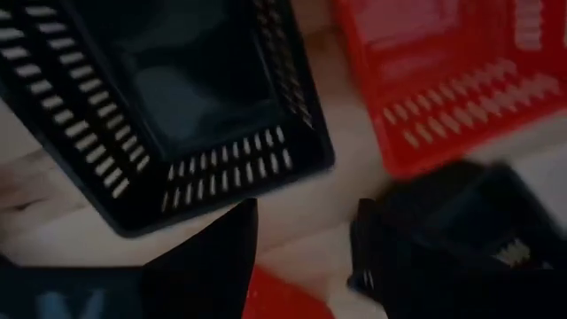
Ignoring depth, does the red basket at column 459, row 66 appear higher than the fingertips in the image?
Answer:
Yes.
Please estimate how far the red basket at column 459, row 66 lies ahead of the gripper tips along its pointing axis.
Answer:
About 92 mm.
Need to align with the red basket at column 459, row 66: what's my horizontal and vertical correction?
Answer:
99 mm right / 51 mm up.
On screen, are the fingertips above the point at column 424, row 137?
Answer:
No.
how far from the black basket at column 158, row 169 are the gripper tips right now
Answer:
About 120 mm.
